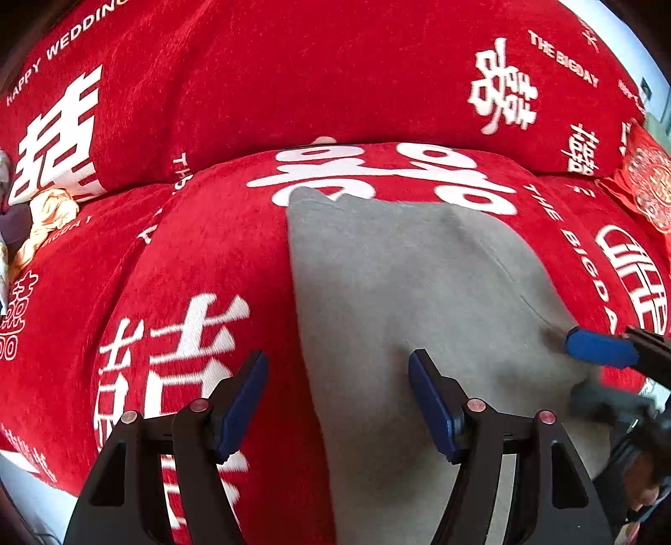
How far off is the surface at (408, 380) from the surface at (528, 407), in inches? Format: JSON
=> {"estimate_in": 3.3}
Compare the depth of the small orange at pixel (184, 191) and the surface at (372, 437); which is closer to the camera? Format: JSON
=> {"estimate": null}
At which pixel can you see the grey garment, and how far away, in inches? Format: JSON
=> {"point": [399, 294], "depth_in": 6.3}
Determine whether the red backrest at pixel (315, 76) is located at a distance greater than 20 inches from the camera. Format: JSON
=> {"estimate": false}
